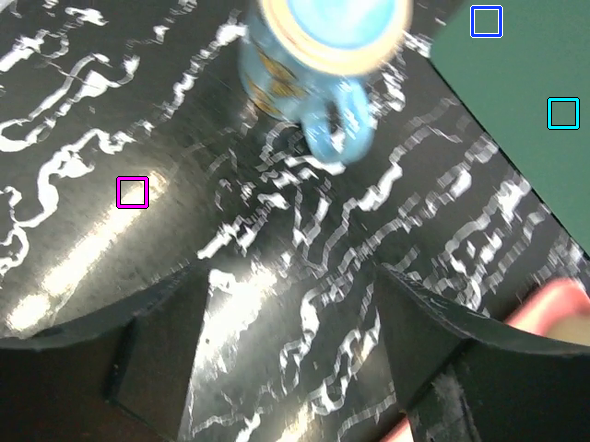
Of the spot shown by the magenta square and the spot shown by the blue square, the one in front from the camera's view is the spot shown by the magenta square.
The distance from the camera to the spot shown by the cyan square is 36cm.
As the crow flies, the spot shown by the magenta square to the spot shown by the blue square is 35cm.
